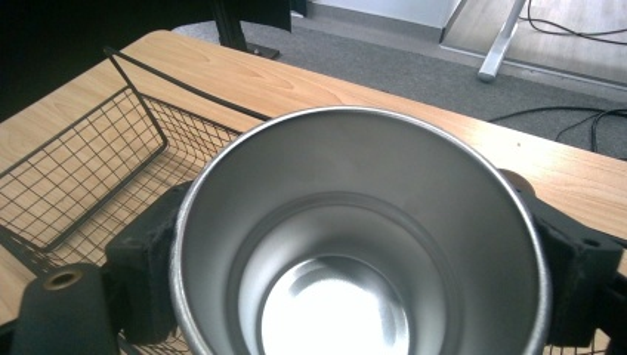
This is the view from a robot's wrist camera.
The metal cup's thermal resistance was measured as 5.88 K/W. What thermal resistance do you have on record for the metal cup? The metal cup's thermal resistance is 5.88 K/W.
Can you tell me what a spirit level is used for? A spirit level is used to check whether a surface is perfectly horizontal or vertical.
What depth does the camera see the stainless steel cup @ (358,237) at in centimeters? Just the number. 12.0
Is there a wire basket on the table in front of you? Yes, there is a dark wire basket on the table.
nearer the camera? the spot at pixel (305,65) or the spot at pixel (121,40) spot at pixel (121,40)
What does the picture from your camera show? It shows an empty metal cup held between dark gripper fingers above a wooden table with a wire basket on it.
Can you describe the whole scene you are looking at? A shiny, empty metal cup is held between your dark gripper fingers, seen from above. Below it is a light wood table with a black wire basket. Beyond the table there is grey flooring with some black cables and a metal leg.
